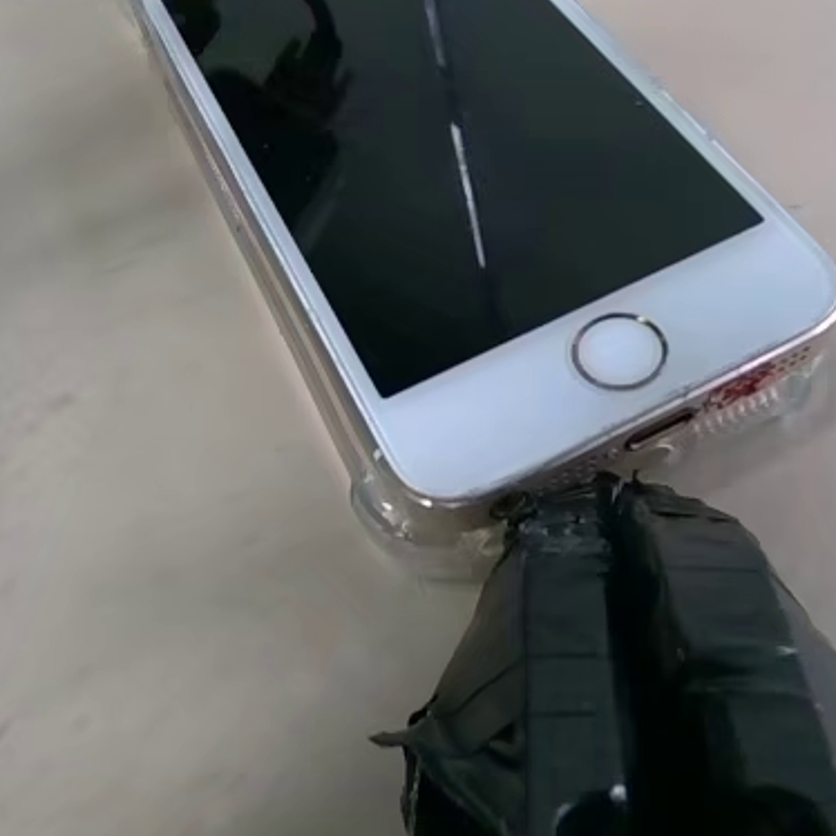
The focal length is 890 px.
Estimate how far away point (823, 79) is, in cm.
14.5
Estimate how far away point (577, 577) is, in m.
0.072
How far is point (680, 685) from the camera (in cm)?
6.2
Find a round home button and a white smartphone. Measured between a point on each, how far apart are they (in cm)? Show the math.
Round home button: pixel (618, 352), depth ≈ 10.2 cm
White smartphone: pixel (606, 278), depth ≈ 10.8 cm
Difference in the image plane ≈ 1.0 cm
Depth difference = 10.8 − 10.2 = 0.6 cm
Distance = √(difference in the image plane² + depth difference²) = √(1.0² + 0.6²) = 1.2 cm
